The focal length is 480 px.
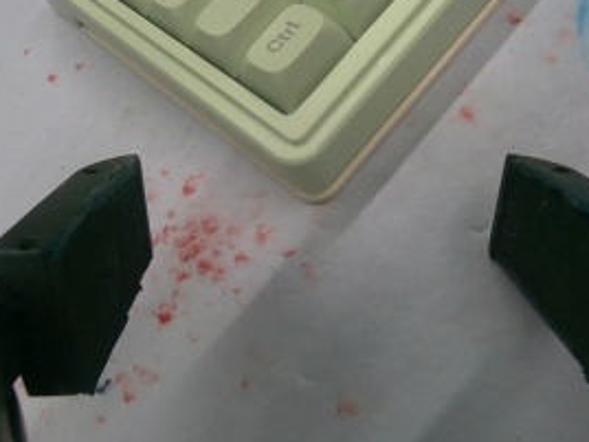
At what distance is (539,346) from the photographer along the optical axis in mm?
94

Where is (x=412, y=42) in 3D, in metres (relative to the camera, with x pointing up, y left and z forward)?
(0.040, -0.026, 0.106)

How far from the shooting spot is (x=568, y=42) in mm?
114

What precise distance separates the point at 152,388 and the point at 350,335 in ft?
0.17

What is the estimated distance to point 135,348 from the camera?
12.5 cm

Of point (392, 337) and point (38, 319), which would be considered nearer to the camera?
point (38, 319)

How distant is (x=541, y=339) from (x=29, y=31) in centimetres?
20.9

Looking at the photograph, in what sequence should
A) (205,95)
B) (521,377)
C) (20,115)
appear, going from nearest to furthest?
(521,377)
(205,95)
(20,115)

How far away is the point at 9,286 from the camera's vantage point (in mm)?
70

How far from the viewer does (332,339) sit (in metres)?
0.11

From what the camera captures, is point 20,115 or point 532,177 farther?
point 20,115

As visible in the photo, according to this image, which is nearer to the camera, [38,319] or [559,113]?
[38,319]

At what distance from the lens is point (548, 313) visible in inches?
3.34

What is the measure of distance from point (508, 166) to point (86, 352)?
3.20 inches

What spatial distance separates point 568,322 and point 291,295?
0.06m

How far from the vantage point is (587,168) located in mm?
103

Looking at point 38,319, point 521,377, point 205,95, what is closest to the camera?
point 38,319

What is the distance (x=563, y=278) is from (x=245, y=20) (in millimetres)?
86

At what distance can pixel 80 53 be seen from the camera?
175 millimetres

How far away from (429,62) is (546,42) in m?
0.03

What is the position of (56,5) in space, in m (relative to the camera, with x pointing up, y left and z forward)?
(0.081, 0.089, 0.177)

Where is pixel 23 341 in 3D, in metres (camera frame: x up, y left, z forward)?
(-0.018, 0.041, 0.072)

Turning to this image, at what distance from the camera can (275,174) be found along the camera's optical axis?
0.398 feet
